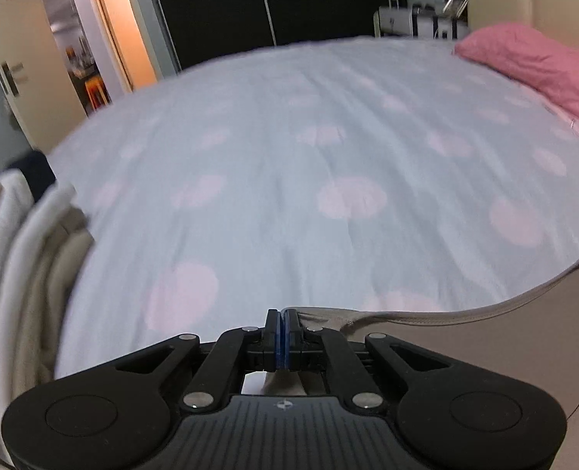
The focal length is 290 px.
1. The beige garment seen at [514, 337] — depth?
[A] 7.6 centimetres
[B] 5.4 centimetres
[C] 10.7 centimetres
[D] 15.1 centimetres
D
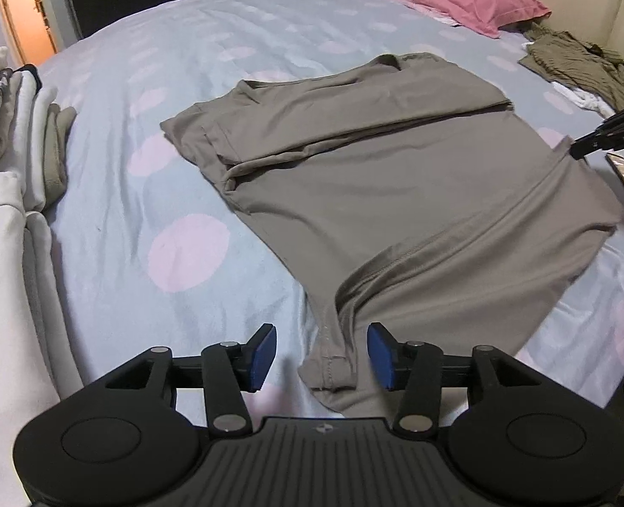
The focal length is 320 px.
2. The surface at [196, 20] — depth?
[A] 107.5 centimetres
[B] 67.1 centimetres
B
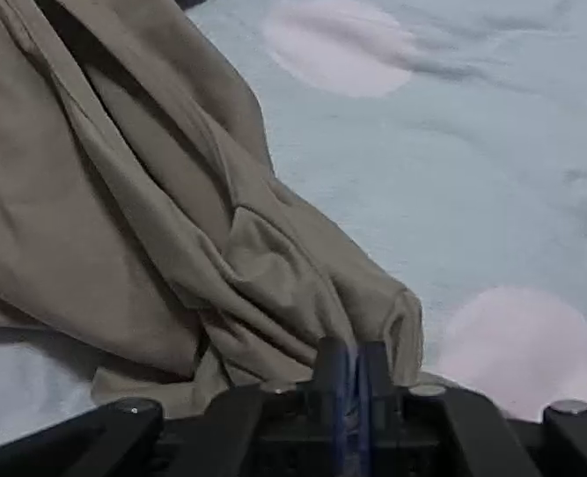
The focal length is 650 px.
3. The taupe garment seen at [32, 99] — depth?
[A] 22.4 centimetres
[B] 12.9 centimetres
A
